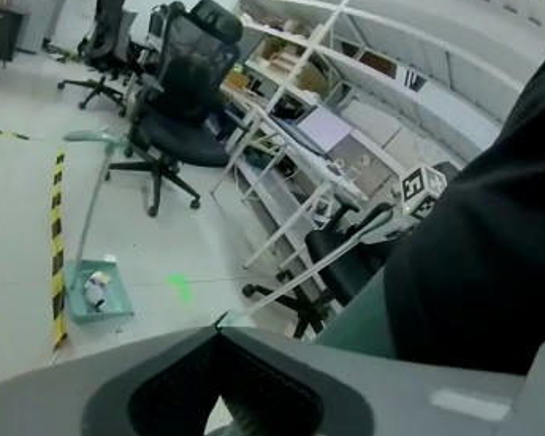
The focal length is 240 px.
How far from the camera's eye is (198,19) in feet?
3.503

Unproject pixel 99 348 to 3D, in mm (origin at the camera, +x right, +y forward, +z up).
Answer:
(-557, 608, -452)

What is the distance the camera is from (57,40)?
1.717 metres

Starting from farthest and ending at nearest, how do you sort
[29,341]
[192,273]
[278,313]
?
[278,313]
[192,273]
[29,341]

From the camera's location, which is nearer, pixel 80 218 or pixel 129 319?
pixel 129 319

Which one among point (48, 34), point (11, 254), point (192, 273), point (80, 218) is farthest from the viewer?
point (48, 34)

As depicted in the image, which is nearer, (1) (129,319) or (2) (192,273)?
(1) (129,319)

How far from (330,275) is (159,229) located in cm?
89.5

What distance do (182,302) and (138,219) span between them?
1.678ft

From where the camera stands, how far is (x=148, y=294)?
35.26 inches

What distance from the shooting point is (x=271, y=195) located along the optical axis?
2.148 metres

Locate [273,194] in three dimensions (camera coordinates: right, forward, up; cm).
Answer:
(1.1, 222.5, 21.9)

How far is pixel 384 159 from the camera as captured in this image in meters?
1.471

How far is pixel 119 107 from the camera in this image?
1.873m

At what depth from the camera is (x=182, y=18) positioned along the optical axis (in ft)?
3.311

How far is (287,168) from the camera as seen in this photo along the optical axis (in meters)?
3.259

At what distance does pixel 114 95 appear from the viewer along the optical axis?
179.2 centimetres

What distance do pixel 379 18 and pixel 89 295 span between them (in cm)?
257.3

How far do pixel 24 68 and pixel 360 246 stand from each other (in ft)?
10.373

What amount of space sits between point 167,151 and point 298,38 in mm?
1844

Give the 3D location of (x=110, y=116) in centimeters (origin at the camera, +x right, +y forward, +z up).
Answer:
(-137.6, 167.2, 90.8)

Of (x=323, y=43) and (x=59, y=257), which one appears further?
(x=323, y=43)

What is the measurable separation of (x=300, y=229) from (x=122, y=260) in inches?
56.67
